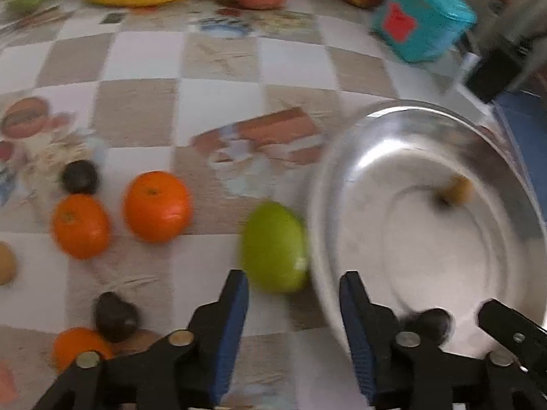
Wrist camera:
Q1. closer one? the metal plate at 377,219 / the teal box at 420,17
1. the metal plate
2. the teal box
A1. 1

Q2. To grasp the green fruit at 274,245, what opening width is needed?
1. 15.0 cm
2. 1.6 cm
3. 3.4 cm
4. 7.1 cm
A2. 3

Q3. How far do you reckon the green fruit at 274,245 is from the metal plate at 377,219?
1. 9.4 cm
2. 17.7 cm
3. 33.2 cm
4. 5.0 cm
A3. 1

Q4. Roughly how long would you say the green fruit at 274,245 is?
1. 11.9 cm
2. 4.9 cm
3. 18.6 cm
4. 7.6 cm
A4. 2

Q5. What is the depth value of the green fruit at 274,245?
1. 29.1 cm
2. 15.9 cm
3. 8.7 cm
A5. 2

